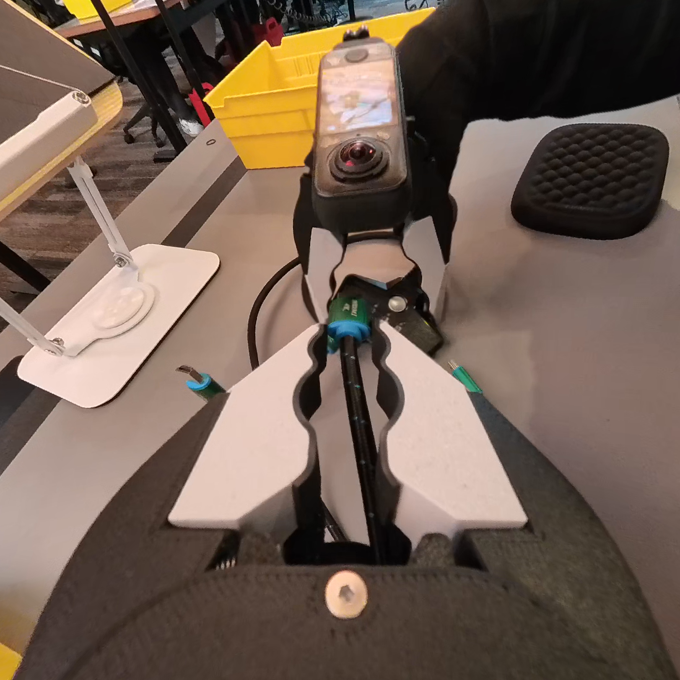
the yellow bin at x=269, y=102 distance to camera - 18 inches.
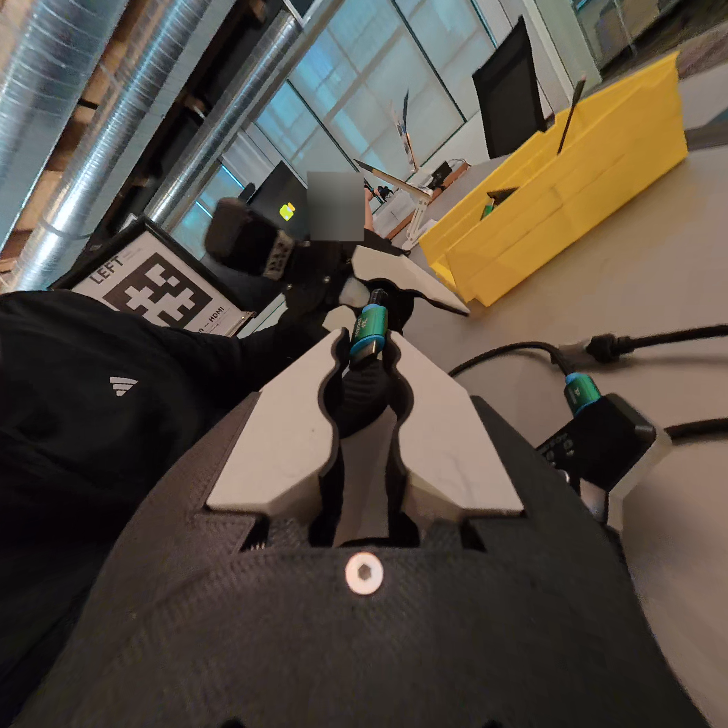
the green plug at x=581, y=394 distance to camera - 7 inches.
